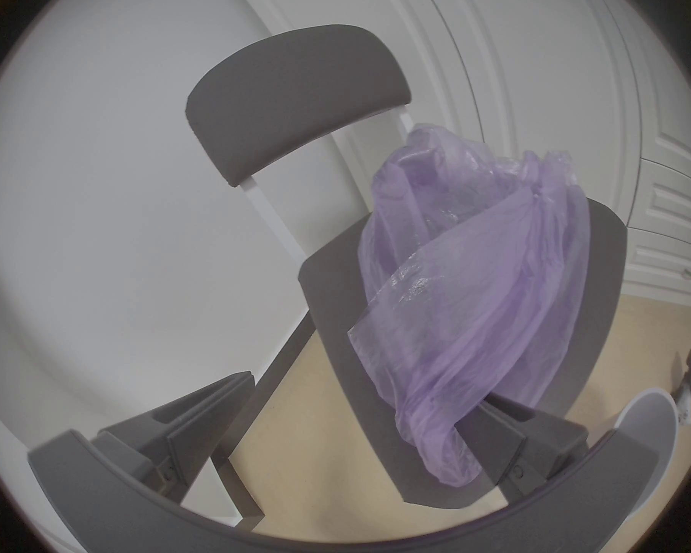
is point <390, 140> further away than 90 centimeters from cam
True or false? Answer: false
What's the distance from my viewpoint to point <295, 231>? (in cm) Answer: Looks like 70.7 centimeters.
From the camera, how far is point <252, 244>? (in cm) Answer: It's about 60.5 centimeters away.
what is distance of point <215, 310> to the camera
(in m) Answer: Roughly 0.530 meters from the viewpoint.
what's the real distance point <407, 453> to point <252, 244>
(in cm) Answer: I'd say 65.1 centimeters.
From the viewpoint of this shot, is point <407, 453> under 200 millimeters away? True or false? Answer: true
